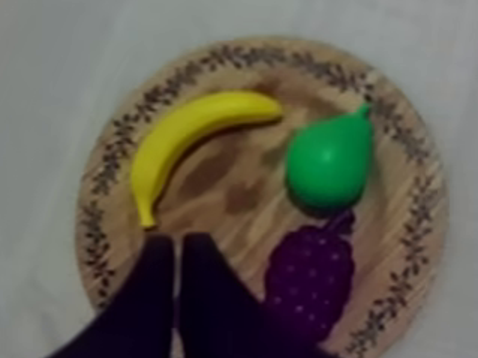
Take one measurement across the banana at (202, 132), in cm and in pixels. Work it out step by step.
Actual size ≈ 13.5 cm
Edge pixels: (133, 192), (250, 92)
Size in pixels = √((250 - 133)² + (192 - 92)²) = 154 px
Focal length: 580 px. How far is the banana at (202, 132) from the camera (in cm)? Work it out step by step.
Distance from the camera = focal length · actual size / size in pixels = 580 · 13.5 / 154 = 50.8 cm
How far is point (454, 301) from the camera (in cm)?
40.6
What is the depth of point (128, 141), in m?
0.549
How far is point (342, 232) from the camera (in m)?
0.443
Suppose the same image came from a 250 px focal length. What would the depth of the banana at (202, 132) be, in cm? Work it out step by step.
Distance from the camera = focal length · actual size / size in pixels = 250 · 13.5 / 154 = 21.9 cm
